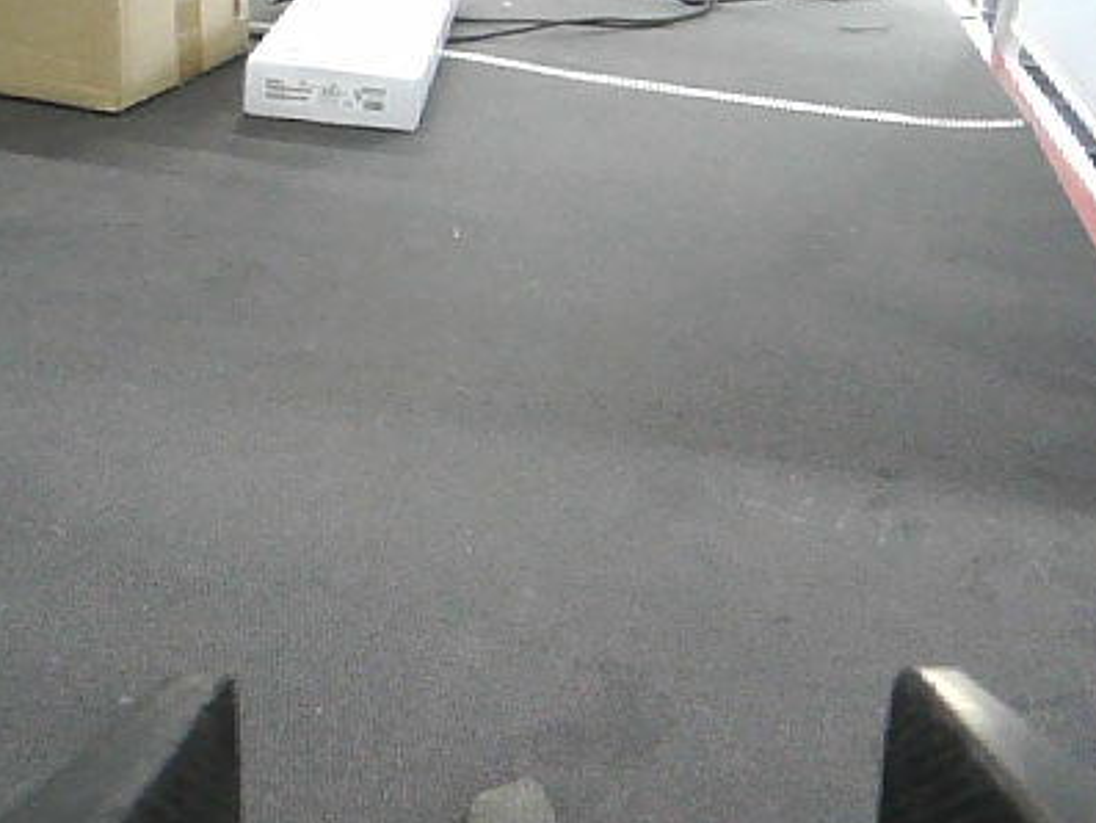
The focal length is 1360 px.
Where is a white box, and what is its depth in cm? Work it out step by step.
Pixel: (351, 53)
Endpoints: (276, 23), (444, 42)
Size in the image = √((444 - 276)² + (42 - 23)²) = 169 px
Physical size ≈ 14.4 cm
Distance = focal length · physical size / size in the image = 1360 · 14.4 / 169 = 115.9 cm
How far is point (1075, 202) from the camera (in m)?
1.113
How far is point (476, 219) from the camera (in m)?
0.945
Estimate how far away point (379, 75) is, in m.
1.087
